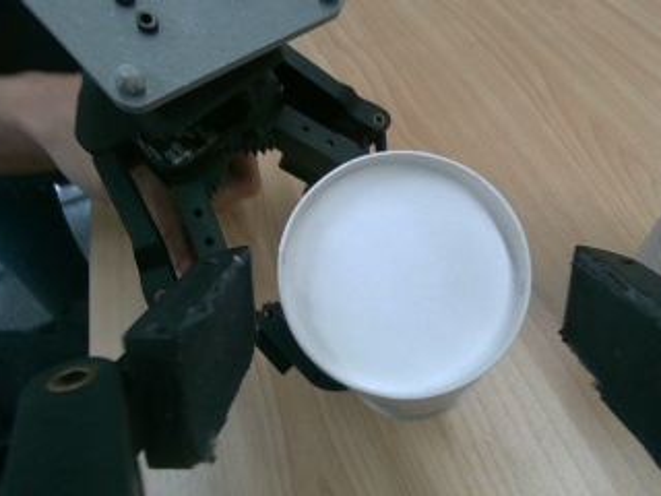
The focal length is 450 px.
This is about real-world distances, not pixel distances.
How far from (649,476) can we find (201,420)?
0.190 meters

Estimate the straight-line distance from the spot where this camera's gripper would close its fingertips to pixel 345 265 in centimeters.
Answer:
2.8

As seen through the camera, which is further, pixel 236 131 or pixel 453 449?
pixel 453 449

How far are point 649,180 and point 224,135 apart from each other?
0.243 m

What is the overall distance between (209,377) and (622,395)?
0.240 ft

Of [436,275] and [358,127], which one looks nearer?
[436,275]

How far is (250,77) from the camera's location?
0.151 metres

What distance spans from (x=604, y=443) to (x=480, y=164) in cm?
17.0

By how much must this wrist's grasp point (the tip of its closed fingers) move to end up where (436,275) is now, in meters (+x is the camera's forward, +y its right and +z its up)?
(0.019, 0.012, -0.002)

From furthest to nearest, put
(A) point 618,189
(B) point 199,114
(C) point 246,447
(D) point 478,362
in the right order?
1. (A) point 618,189
2. (C) point 246,447
3. (B) point 199,114
4. (D) point 478,362

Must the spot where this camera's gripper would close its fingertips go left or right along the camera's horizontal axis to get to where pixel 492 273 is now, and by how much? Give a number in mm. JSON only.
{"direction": "right", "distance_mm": 29}

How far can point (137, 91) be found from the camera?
127mm

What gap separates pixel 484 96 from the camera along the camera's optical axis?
0.316 m

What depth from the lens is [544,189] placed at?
0.853ft

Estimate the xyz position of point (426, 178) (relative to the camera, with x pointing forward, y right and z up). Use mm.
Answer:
(139, 30, 22)

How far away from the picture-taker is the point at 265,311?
0.157m

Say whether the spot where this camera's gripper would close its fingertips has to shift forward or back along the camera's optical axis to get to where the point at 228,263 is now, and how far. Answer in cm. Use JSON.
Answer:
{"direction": "back", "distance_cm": 1.9}

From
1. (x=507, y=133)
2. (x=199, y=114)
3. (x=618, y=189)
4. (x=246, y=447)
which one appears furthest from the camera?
(x=507, y=133)

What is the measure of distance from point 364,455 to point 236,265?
0.140 m

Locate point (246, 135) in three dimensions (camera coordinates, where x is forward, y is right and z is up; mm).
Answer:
(167, -30, 41)

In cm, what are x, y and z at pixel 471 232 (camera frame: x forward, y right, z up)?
(13.3, 4.3, 0.5)

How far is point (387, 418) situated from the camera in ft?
0.666

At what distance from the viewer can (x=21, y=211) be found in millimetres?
407

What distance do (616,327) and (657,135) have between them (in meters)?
0.261

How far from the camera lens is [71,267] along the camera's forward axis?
0.469 meters

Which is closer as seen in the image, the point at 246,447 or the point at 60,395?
the point at 60,395

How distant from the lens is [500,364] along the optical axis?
0.207m
